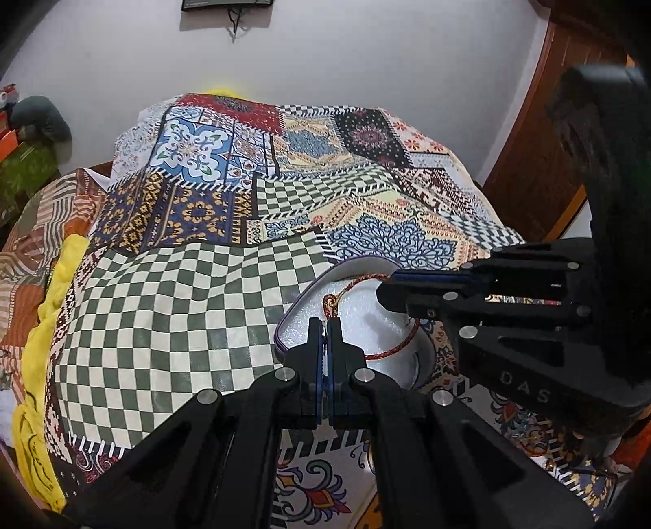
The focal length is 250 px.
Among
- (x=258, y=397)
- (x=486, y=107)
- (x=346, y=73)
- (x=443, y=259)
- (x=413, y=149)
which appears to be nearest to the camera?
(x=258, y=397)

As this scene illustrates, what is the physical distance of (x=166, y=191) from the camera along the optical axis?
0.853 ft

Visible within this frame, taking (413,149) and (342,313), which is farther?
(413,149)

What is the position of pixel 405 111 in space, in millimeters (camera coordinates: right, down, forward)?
(483, -917, 1264)

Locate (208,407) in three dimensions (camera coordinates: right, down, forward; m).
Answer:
(-0.034, 0.042, 0.058)

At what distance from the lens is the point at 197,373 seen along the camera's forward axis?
0.459 feet

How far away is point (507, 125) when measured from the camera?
4.663 ft

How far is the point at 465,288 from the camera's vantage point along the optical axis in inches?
4.13

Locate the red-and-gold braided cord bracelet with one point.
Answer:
[392,348]

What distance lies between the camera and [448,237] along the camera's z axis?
0.241 m

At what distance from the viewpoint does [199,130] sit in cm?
33.2

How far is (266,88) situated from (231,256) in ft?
3.770

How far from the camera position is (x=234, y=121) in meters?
0.404

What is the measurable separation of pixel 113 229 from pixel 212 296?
0.193 metres

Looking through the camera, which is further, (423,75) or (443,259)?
(423,75)

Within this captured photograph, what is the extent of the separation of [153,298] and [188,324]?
1.45 inches

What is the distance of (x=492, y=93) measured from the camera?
47.73 inches

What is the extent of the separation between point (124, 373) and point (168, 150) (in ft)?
0.967
